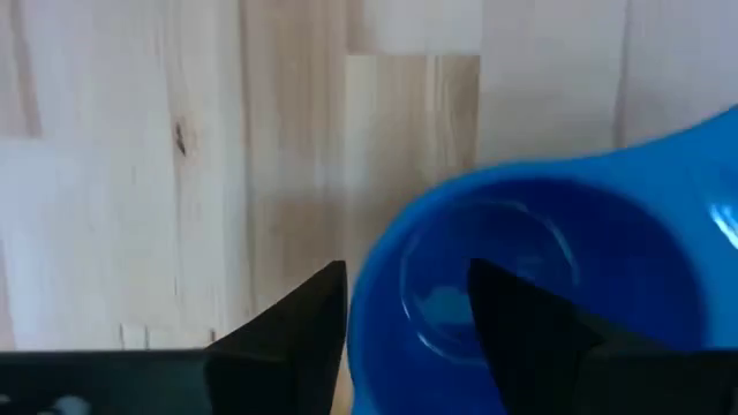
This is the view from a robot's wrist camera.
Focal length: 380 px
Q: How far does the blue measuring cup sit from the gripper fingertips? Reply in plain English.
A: Straight-line range from the fingertips to the blue measuring cup: 5.5 centimetres.
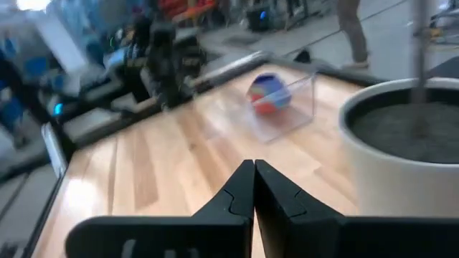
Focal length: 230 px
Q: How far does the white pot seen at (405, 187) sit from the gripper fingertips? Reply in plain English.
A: Straight-line range from the fingertips to the white pot seen at (405, 187): 14.6 centimetres.
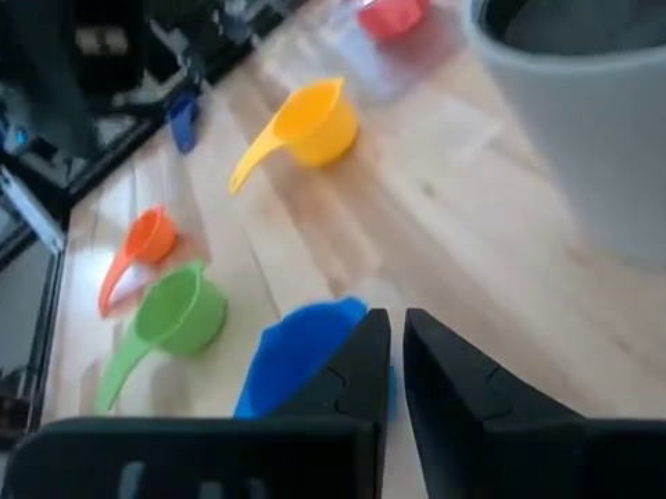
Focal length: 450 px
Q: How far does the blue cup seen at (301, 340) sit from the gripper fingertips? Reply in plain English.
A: Straight-line range from the fingertips to the blue cup seen at (301, 340): 16.1 centimetres.
